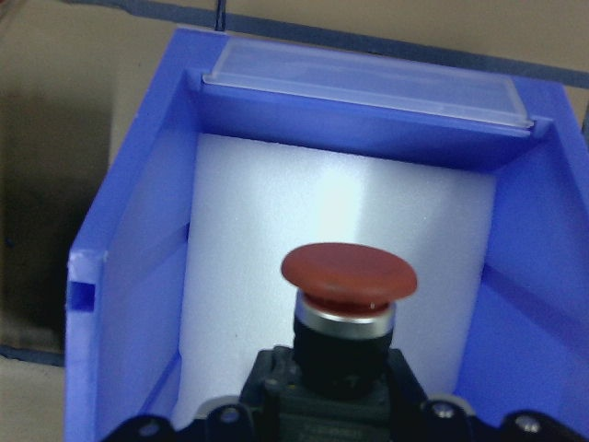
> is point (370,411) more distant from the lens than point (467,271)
no
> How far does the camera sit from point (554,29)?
It's roughly 25 centimeters from the lens.
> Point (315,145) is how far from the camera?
25 centimeters.
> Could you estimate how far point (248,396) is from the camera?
About 12 centimeters.
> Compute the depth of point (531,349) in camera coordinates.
Roughly 21 centimeters.
